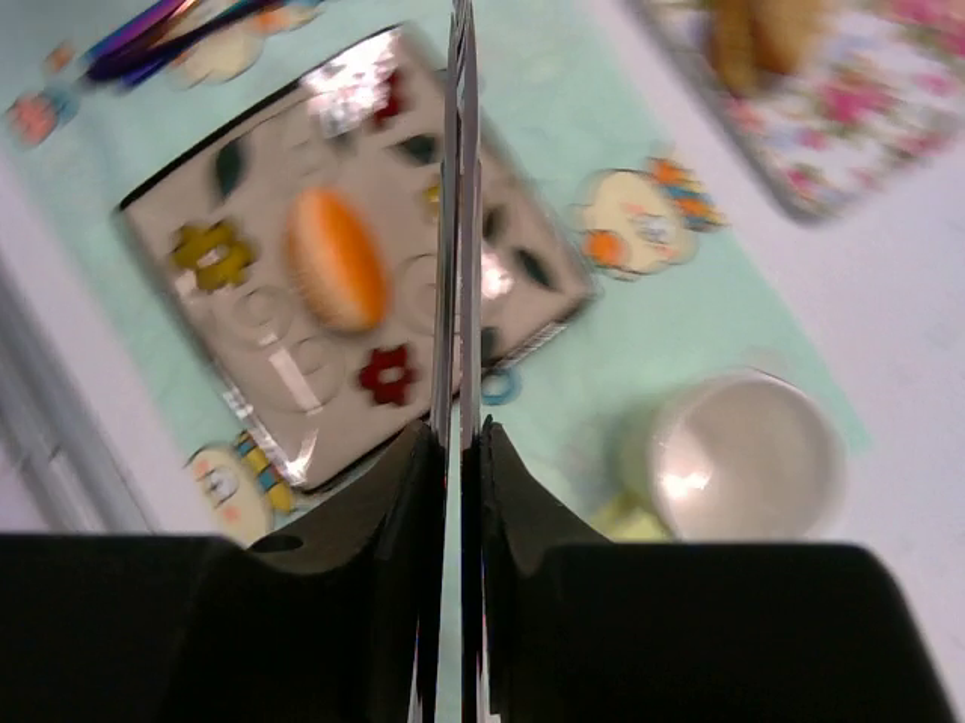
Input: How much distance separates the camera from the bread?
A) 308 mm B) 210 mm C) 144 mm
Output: A
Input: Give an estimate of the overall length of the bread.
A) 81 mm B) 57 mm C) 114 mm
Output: A
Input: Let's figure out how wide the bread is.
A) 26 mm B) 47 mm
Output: B
